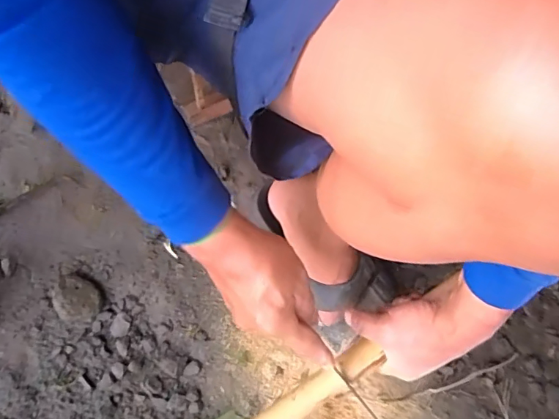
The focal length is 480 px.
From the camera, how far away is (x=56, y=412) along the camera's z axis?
0.572m

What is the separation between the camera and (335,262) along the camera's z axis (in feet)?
1.748

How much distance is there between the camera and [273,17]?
0.285 meters

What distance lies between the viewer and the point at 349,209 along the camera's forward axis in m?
0.283

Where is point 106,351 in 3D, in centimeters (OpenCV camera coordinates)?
(-22.2, 18.3, 60.4)

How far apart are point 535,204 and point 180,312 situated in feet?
1.709

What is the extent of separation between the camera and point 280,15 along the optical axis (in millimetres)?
279

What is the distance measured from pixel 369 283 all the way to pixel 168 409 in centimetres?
29.1

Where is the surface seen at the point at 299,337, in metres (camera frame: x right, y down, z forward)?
(0.017, 0.113, 0.417)

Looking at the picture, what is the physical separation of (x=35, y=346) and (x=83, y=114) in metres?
0.415

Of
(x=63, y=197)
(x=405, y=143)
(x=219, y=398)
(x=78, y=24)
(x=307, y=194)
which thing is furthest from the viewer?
(x=63, y=197)

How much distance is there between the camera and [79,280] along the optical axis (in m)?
0.600

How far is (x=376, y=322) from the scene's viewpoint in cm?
46.8

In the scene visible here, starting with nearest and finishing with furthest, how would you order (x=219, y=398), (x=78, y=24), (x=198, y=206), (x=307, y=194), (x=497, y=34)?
(x=497, y=34)
(x=78, y=24)
(x=198, y=206)
(x=307, y=194)
(x=219, y=398)

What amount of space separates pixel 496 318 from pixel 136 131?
1.041 feet

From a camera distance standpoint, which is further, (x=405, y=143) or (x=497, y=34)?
(x=405, y=143)

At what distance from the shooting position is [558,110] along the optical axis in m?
0.141

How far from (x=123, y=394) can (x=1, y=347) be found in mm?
164

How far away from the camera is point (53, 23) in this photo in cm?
27.2

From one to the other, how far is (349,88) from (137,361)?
0.499 m

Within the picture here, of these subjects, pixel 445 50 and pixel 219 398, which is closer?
pixel 445 50

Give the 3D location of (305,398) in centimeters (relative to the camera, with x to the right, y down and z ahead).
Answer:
(2.5, 19.0, 47.3)

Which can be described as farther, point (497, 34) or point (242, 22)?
point (242, 22)
